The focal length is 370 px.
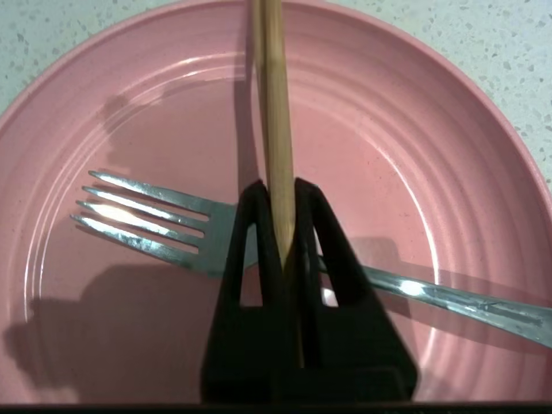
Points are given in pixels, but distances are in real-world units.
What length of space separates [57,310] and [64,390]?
0.027m

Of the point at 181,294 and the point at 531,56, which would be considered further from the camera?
the point at 531,56

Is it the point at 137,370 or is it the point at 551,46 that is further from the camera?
the point at 551,46

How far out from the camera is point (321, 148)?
0.485 ft

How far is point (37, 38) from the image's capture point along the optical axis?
0.516 ft

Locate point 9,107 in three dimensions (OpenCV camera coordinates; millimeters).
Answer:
(-90, -34, 118)

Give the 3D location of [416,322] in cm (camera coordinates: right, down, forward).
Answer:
(5.0, 4.1, 13.7)

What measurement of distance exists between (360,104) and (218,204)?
2.67 inches

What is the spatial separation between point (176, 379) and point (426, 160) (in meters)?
0.122

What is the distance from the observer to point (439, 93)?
0.140 meters

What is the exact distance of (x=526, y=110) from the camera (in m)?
0.166

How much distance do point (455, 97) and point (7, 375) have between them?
0.179 meters

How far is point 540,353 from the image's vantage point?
0.398 feet

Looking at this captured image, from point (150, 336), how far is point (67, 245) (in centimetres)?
4.6

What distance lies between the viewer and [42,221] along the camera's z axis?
0.129m

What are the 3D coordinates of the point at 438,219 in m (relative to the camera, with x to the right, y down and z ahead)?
(0.060, 0.005, 0.144)

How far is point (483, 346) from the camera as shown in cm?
13.2

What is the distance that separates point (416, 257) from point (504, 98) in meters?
0.083

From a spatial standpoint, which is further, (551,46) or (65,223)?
(551,46)

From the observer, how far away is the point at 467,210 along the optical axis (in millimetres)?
142

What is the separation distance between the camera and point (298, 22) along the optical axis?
0.467 ft
